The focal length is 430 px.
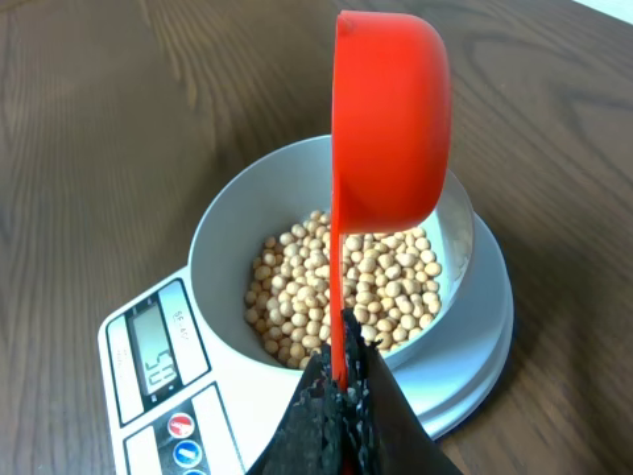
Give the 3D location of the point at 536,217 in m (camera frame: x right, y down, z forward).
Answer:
(0.134, -0.012, 0.254)

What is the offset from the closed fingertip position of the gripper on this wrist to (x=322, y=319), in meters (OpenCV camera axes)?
(-0.001, 0.002, 0.093)

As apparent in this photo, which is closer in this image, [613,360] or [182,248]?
[613,360]

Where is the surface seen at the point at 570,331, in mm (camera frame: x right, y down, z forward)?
(129, 48, 211)

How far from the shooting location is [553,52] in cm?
34.1

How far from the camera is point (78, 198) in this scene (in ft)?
1.211

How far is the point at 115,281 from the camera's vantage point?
0.303 metres

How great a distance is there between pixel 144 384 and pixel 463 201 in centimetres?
18.7

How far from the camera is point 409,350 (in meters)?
0.153

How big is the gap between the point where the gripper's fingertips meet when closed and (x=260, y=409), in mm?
120

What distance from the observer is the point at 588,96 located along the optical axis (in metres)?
0.303

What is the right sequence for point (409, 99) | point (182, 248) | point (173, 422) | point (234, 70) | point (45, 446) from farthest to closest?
1. point (234, 70)
2. point (182, 248)
3. point (45, 446)
4. point (173, 422)
5. point (409, 99)

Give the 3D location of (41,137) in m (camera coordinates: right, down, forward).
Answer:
(-0.279, -0.102, 0.443)

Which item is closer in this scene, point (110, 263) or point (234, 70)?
point (110, 263)

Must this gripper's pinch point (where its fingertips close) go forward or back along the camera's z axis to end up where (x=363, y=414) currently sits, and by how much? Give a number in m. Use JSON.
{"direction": "back", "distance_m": 0.026}

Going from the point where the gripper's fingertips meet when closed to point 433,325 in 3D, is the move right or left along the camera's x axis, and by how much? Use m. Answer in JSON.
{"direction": "right", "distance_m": 0.035}

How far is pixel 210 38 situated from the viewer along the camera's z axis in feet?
1.597

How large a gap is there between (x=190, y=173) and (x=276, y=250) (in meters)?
0.164

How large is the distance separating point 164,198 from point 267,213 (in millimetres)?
156

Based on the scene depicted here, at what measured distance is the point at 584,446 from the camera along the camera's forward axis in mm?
181

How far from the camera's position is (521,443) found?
0.188 m

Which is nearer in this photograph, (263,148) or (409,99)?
(409,99)

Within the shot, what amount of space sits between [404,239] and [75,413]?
211 mm

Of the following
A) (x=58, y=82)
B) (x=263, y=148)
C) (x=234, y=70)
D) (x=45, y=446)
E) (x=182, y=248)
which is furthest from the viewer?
(x=58, y=82)

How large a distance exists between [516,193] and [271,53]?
29.2cm

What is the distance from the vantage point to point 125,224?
335mm

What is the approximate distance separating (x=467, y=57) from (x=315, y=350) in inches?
11.86
